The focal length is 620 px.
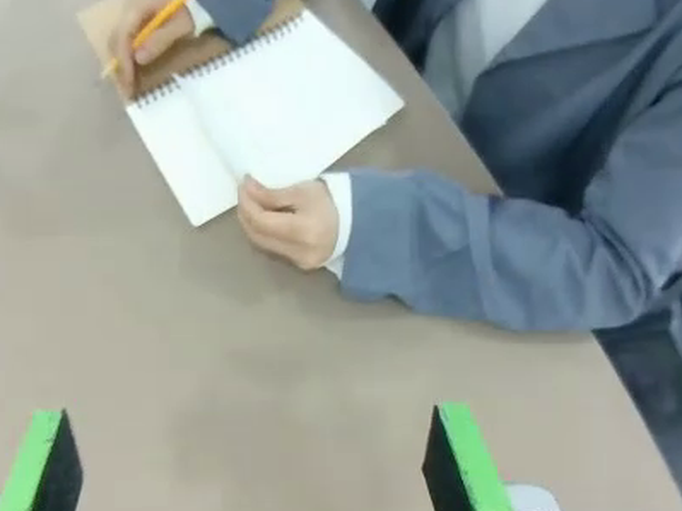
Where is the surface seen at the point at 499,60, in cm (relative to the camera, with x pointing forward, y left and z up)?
(56.4, -15.3, 18.6)

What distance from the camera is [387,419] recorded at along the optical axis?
50.7cm

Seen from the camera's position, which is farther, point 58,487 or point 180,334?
point 180,334

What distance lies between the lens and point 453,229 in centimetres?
48.8

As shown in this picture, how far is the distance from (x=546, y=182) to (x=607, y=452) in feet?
0.911

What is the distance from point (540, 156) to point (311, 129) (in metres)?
0.226

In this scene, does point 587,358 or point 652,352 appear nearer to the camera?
point 587,358

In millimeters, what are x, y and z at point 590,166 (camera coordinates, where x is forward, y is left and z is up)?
(563, -241, 86)

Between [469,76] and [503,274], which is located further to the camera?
[469,76]

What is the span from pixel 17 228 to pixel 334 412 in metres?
0.331

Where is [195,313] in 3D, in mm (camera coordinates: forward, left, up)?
(515, 123, -49)

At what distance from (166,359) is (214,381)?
0.045 metres

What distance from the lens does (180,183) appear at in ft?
1.782

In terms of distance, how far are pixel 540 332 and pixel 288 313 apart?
228 mm

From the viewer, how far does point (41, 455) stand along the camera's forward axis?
10.7cm

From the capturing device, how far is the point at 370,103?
1.918ft

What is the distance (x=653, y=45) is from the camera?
1.414 ft

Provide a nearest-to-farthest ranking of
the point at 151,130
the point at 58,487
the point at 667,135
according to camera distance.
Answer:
the point at 58,487
the point at 667,135
the point at 151,130

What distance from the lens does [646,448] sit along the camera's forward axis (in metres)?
0.523

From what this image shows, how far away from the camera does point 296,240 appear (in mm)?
471

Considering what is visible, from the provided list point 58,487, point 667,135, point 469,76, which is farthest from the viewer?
point 469,76

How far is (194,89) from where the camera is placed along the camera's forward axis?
1.865 ft

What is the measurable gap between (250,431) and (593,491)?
1.032ft
